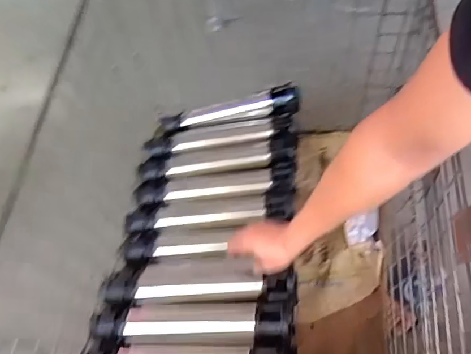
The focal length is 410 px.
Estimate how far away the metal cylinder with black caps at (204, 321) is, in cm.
73.0
